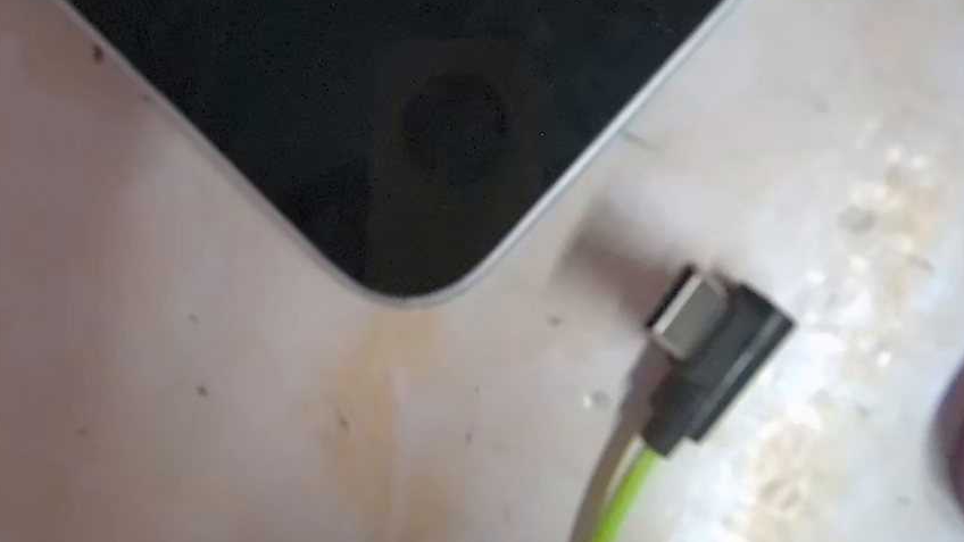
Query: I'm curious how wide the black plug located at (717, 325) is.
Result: 0.6 inches
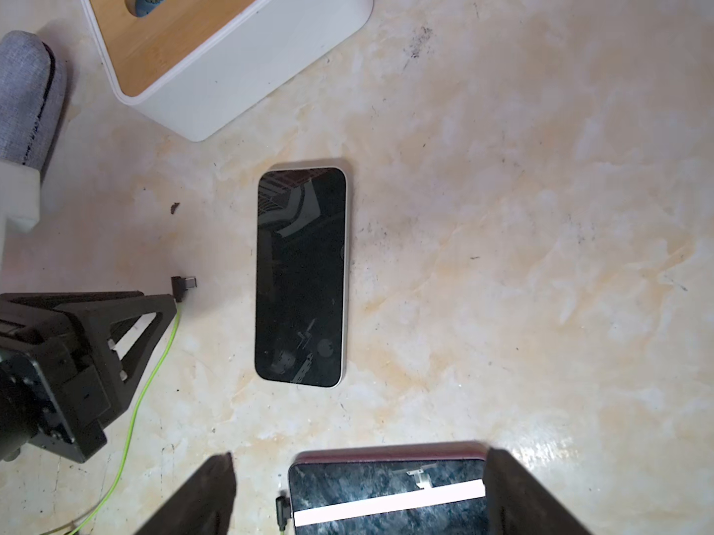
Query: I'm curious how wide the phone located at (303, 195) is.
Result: 2.8 inches
